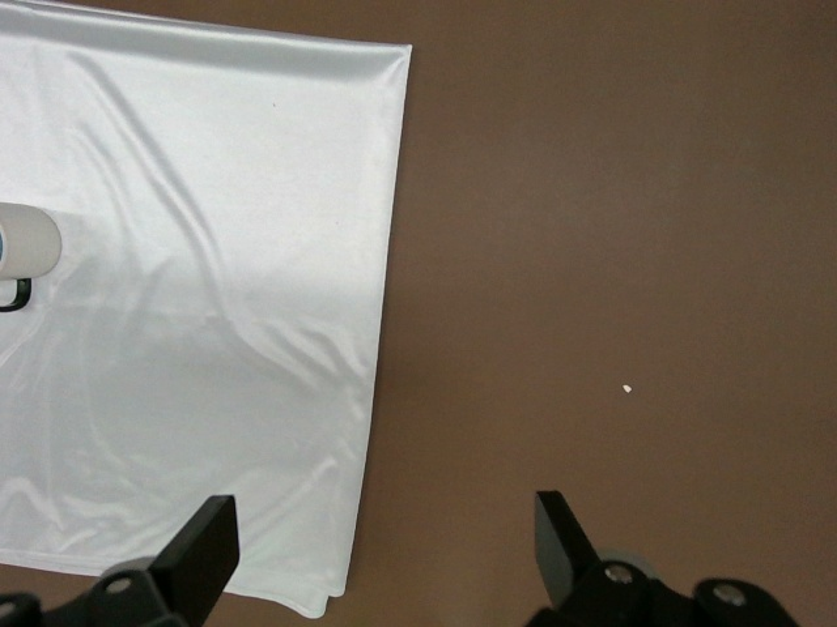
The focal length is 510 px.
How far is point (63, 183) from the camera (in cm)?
59.1
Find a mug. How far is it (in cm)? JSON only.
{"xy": [30, 235], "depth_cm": 56.0}
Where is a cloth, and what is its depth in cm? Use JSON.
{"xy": [190, 359], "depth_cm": 62.0}
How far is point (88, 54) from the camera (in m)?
0.567
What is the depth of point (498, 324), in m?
0.596
